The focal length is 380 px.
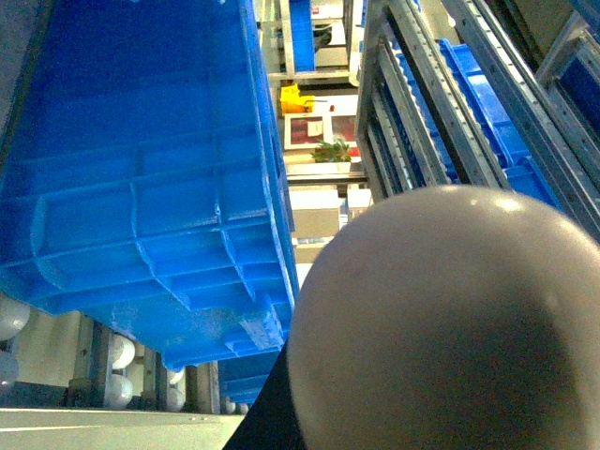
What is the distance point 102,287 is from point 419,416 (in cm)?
23.9

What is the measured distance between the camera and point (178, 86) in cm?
24.8

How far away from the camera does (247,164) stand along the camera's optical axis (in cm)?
21.3

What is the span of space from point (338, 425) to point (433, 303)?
0.028 metres

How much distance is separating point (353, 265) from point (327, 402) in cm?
2.6

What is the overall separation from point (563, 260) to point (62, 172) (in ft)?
0.799

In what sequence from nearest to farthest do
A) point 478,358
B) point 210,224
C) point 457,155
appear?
1. point 478,358
2. point 210,224
3. point 457,155

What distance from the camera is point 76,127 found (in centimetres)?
23.2

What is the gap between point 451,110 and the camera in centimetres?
66.7

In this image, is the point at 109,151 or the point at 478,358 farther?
the point at 109,151

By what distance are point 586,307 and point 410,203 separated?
0.114 ft

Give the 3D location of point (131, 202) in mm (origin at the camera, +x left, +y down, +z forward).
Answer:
(96, -18, 207)

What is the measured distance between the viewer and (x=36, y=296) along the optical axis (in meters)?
0.223

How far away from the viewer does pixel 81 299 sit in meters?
0.247

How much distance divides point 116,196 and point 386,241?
185 mm

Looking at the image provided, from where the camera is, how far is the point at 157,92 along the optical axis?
0.807 feet

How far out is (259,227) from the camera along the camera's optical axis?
21.2 centimetres

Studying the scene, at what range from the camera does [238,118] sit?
232 millimetres

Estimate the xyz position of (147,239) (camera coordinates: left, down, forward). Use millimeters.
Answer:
(85, 3, 203)

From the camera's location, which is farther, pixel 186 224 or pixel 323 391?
pixel 186 224

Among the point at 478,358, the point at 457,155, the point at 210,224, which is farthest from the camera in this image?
the point at 457,155

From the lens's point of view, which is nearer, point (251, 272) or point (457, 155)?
point (251, 272)

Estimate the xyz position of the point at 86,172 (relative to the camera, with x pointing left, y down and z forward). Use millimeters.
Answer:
(126, -36, 217)
